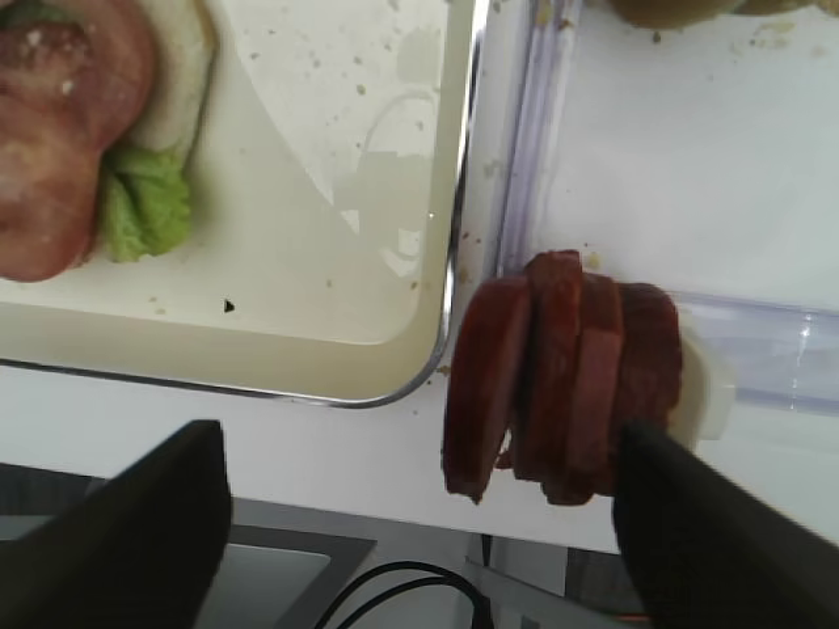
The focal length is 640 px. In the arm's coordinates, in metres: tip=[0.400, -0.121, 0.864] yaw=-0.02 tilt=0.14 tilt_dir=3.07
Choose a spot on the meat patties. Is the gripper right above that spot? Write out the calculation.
Meat patties: pixel (565, 380)
Where the gripper would land: (433, 421)
Error right in the picture: about 0.028 m
Error up in the picture: about 0.003 m
Picture right, in the arm's axes = (cos(yaw), sin(yaw)) = (cos(-0.02), sin(-0.02)) = (1.000, -0.020)
Picture up, in the arm's axes = (-sin(yaw), cos(yaw)) = (0.020, 1.000)
Move = error right * picture right + error up * picture up = 0.028 * (1.000, -0.020) + 0.003 * (0.020, 1.000) = (0.028, 0.002) m
New position = tip + move = (0.400, -0.121) + (0.028, 0.002) = (0.428, -0.119) m
Length of the move = sqrt(0.028^2 + 0.002^2) = 0.028 m
Lined up (within 0.02 m)? 0.028 >= 0.02, so no
